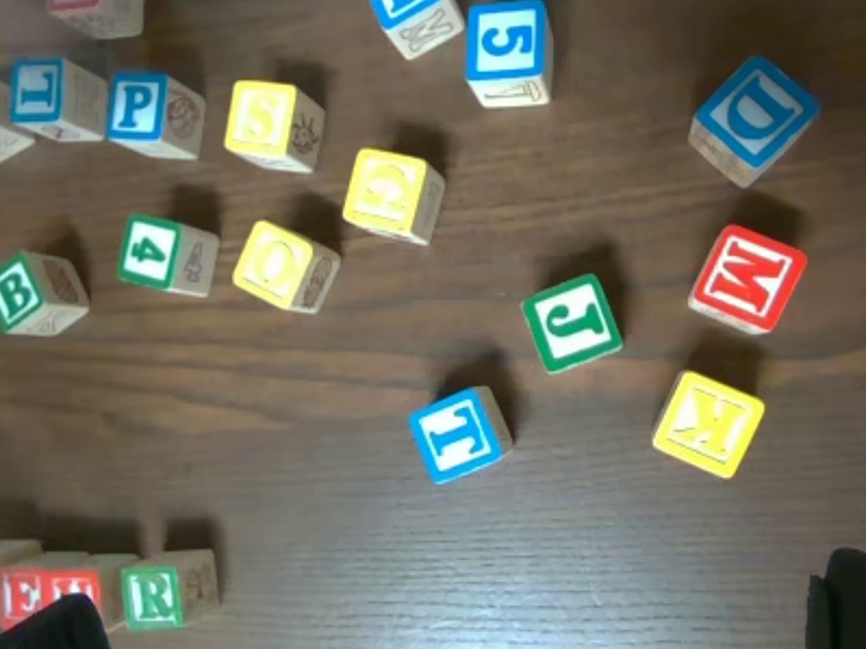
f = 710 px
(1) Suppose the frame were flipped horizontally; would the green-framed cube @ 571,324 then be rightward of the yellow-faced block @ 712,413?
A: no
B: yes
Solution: B
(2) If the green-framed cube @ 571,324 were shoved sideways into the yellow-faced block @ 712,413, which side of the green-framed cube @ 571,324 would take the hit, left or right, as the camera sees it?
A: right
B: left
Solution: A
